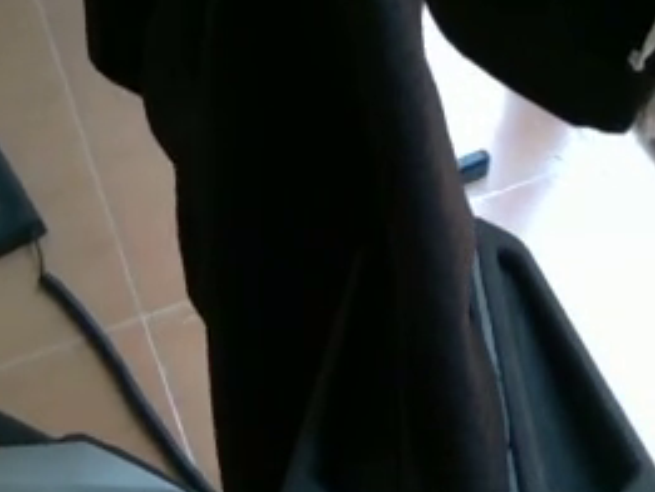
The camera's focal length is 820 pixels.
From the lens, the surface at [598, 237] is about 1.36m away.
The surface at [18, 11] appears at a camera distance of 1.62m.
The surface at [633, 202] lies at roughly 1.39m from the camera.
